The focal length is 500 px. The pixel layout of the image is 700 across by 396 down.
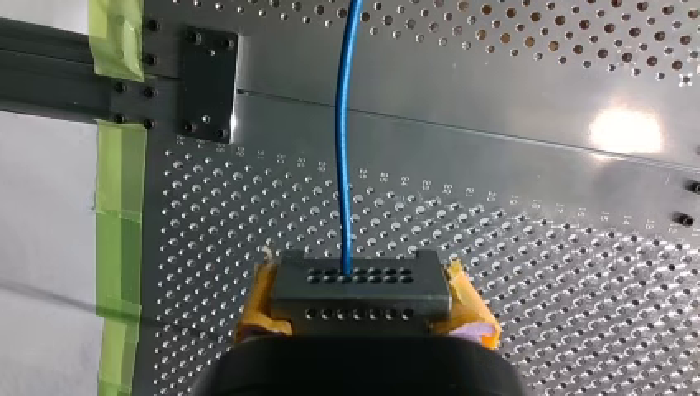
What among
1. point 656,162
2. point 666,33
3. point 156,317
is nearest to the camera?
point 666,33

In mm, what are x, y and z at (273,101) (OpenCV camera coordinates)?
(-73, -102, 459)

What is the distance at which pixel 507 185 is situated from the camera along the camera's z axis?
451mm

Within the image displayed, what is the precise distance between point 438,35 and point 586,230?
0.22m

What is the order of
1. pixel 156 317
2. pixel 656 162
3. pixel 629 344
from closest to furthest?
pixel 656 162 → pixel 629 344 → pixel 156 317

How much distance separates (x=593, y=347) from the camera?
1.576ft

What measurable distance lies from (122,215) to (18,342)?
221 millimetres

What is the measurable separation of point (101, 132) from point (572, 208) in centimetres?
45.2

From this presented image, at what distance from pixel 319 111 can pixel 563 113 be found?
0.21 meters

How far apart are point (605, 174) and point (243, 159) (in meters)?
0.33

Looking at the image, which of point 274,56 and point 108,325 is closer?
point 274,56

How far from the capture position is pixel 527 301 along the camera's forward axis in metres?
0.48

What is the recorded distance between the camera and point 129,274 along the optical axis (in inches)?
20.76

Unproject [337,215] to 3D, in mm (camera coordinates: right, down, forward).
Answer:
(-14, 3, 482)

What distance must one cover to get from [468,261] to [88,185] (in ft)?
1.27

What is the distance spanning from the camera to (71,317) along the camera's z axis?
55.3 centimetres

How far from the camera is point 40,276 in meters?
0.54

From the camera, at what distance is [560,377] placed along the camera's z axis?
0.49 meters

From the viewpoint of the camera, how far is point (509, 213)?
1.499ft

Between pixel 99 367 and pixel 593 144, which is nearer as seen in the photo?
pixel 593 144

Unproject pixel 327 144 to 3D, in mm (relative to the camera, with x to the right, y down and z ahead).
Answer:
(-23, -63, 462)

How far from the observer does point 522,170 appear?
17.53 inches
